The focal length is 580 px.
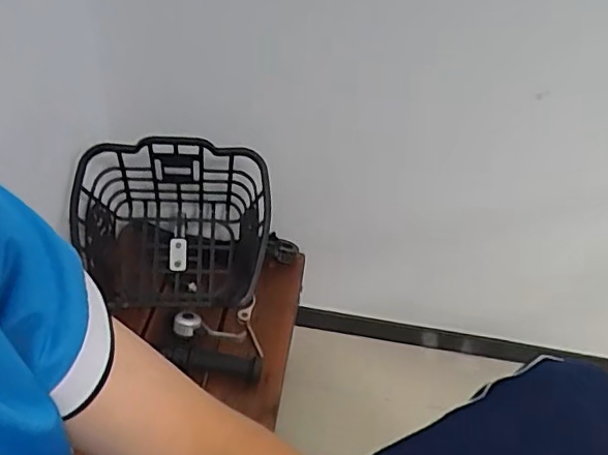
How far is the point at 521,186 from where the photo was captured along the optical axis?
0.780 meters

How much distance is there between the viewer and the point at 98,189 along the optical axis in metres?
0.792

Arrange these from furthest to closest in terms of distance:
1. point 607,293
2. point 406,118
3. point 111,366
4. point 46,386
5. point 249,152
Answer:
point 607,293 → point 249,152 → point 406,118 → point 111,366 → point 46,386

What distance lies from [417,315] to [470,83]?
0.619 meters

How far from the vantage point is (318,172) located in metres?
0.715

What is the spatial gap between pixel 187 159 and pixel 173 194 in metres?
0.093

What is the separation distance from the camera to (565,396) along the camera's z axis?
432mm

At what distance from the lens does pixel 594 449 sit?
1.356 ft

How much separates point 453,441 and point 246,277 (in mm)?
482

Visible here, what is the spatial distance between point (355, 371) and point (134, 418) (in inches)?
29.34

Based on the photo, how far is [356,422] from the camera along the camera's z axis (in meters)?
0.985

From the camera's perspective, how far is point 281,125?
2.129ft

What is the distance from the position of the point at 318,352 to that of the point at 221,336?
0.301m

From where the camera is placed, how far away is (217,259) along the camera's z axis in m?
0.871

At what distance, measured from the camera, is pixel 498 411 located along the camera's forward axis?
439mm

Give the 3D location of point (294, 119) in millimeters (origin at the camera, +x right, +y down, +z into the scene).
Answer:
(-10, -115, 619)

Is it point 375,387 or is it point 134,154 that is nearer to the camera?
point 134,154

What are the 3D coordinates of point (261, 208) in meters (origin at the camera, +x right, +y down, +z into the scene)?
(-0.057, -0.025, 0.775)

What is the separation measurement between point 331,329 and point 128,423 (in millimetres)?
751

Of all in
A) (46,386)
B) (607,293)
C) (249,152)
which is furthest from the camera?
(607,293)

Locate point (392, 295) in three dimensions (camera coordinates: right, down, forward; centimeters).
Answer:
(14.6, 11.2, 96.0)

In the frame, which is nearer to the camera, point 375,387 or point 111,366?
point 111,366

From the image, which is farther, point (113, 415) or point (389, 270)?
point (389, 270)
